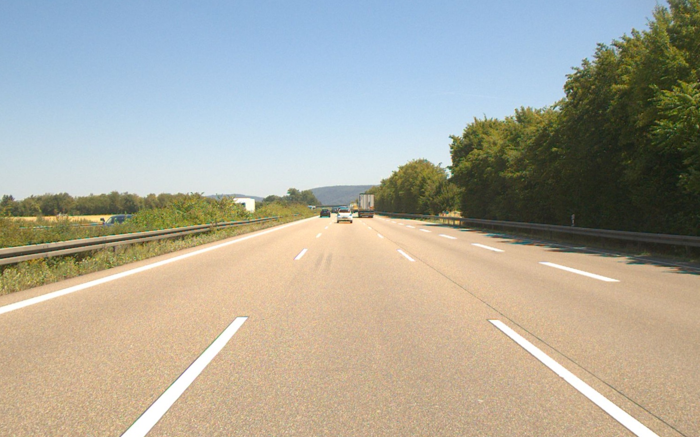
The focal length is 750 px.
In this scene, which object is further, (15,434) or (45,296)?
(45,296)

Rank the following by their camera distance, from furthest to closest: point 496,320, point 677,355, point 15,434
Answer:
point 496,320 → point 677,355 → point 15,434

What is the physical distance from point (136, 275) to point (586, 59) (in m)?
26.0

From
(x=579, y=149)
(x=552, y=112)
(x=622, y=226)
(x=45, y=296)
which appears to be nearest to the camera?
(x=45, y=296)

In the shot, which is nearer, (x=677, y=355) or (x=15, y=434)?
(x=15, y=434)

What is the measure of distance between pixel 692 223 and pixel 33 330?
24803 millimetres

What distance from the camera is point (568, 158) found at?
39074 mm

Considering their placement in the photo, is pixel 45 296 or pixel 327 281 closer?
pixel 45 296

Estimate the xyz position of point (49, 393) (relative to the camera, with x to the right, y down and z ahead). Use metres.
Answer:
(-2.51, 1.40, 6.30)

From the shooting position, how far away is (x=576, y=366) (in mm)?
7337

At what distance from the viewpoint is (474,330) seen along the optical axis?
378 inches

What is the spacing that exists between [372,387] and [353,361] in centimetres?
113

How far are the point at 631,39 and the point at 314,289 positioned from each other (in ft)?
78.2

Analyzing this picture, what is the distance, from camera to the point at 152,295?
13.0 metres

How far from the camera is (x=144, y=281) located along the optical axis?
15.7 metres

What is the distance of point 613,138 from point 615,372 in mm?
28953

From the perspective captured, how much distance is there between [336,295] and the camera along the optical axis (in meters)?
13.3

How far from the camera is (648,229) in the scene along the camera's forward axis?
103ft

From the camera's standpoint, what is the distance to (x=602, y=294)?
1377 cm

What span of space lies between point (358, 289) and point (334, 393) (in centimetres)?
815

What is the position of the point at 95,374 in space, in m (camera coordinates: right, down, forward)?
(-2.35, 1.37, 6.94)

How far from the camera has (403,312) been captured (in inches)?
443

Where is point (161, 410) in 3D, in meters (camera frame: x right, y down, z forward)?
(-1.42, 1.39, 5.69)
